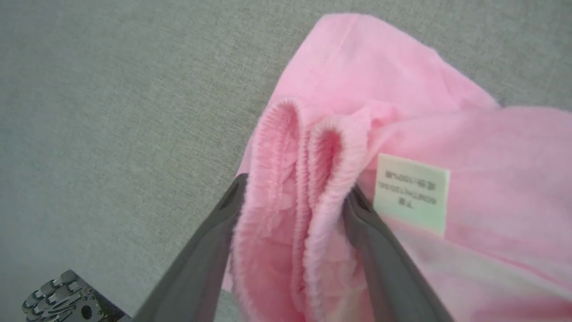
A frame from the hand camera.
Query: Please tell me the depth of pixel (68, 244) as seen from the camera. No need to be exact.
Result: 16 cm
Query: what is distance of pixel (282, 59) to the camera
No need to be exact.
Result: 13 cm
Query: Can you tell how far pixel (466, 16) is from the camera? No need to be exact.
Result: 12 cm
